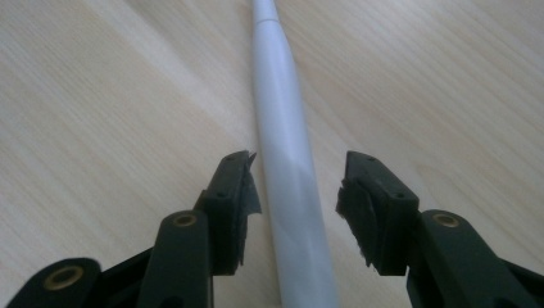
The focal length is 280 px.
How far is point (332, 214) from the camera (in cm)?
15.5
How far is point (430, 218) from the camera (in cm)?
6.7
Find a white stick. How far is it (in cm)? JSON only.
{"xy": [303, 258], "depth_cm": 12.5}
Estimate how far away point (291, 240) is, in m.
0.13
